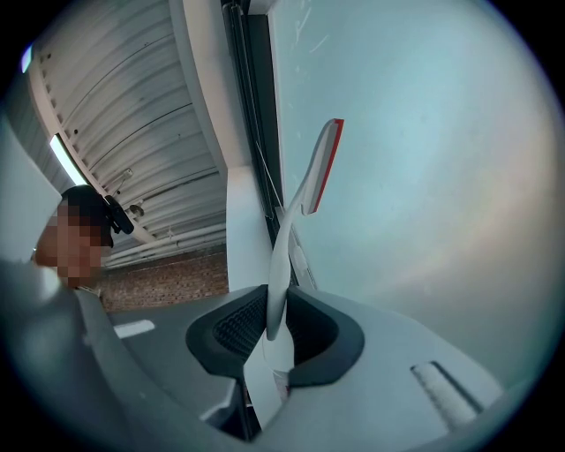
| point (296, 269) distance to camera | 51.0 centimetres |
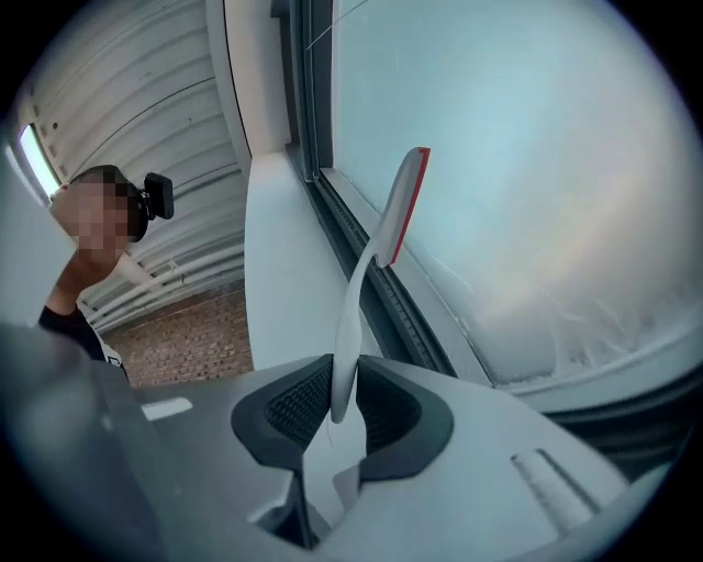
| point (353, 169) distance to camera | 43.4 centimetres |
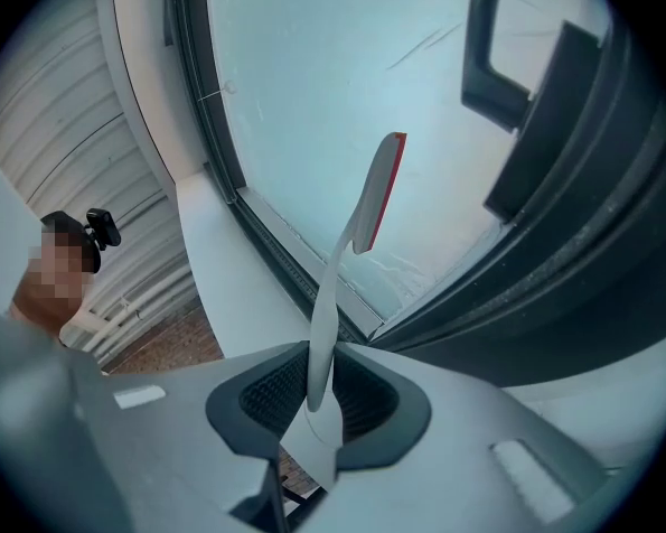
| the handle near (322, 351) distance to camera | 9.7 centimetres |
